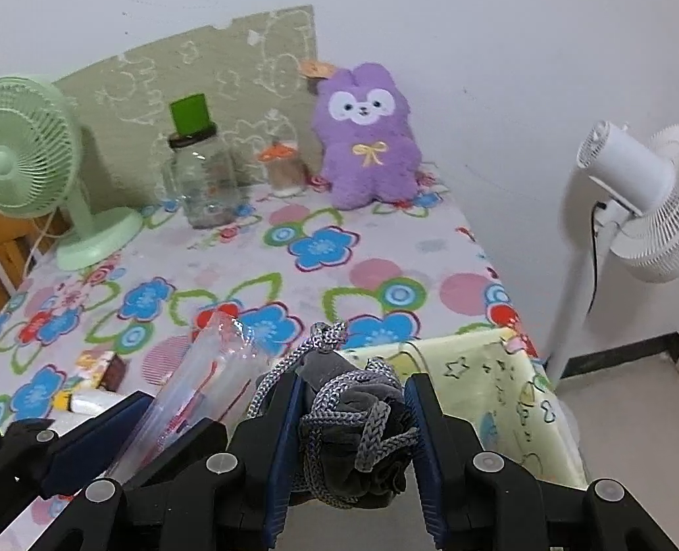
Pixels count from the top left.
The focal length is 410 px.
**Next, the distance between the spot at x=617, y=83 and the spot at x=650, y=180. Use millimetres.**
~230 mm.

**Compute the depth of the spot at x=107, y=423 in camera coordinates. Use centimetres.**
~11.7 cm.

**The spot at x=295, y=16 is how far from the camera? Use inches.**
~20.3 in.

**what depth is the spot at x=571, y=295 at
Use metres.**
~0.848 m.

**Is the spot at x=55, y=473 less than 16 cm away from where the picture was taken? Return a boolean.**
True

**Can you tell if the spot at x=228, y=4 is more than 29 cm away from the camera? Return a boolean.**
True

